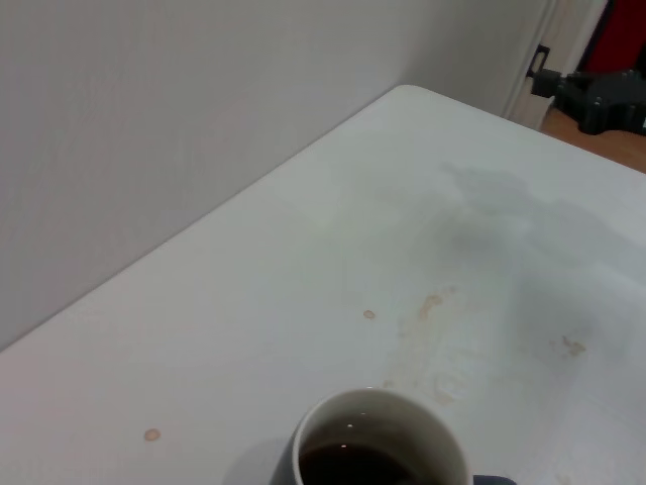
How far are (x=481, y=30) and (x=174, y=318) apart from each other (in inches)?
31.71

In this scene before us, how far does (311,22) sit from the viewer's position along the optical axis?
0.530 meters

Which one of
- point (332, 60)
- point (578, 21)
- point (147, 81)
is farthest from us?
point (578, 21)

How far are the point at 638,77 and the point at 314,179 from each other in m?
0.286

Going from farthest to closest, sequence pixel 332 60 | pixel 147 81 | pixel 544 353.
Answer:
pixel 332 60, pixel 544 353, pixel 147 81

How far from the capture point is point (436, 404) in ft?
1.355

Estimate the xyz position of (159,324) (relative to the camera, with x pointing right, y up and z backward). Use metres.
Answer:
(-0.109, -0.056, -0.430)

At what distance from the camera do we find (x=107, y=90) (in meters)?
0.368

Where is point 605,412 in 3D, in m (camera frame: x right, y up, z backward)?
(0.199, -0.116, -0.428)

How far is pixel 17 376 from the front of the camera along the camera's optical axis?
383mm

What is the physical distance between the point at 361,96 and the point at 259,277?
0.314 meters

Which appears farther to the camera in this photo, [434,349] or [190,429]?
[434,349]

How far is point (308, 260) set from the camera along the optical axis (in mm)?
505

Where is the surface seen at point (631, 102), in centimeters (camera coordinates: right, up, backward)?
(20.4, 9.2, -40.2)

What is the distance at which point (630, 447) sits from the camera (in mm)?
409

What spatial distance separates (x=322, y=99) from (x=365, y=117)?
0.103 m

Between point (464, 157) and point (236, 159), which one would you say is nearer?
point (236, 159)

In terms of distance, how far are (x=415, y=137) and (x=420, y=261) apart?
8.43 inches

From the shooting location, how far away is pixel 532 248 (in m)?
0.562

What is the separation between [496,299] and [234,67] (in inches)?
10.87

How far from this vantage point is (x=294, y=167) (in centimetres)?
60.9

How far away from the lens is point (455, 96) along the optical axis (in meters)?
1.078
